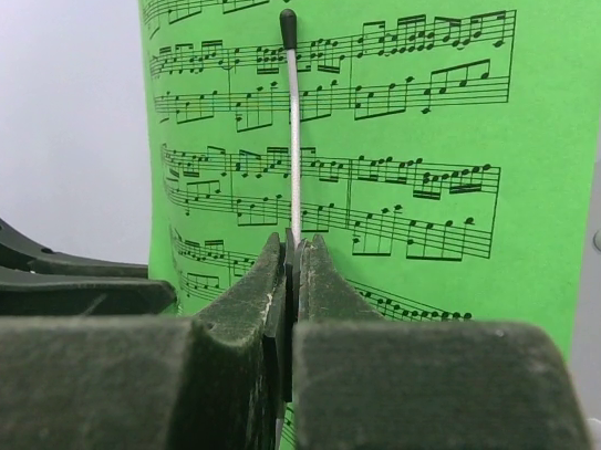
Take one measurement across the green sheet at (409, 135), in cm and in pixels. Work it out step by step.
Physical size ~ 17.1 cm
Endpoints: (149, 135), (596, 135)
Size in pixels = 596 - 149 = 447 px
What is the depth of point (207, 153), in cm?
17.8
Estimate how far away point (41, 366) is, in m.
0.032
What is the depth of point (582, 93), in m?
0.121
